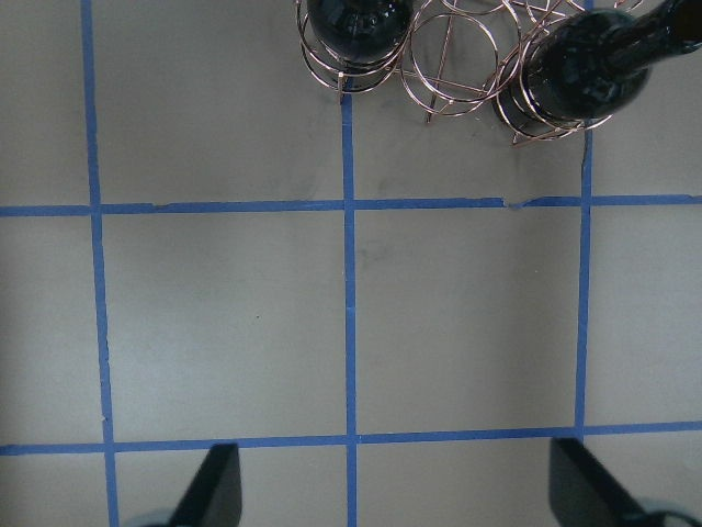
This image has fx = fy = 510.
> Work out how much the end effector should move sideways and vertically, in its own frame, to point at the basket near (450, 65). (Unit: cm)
8.0 to the right, then 21.7 up
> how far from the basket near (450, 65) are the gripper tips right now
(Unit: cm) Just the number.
41.6
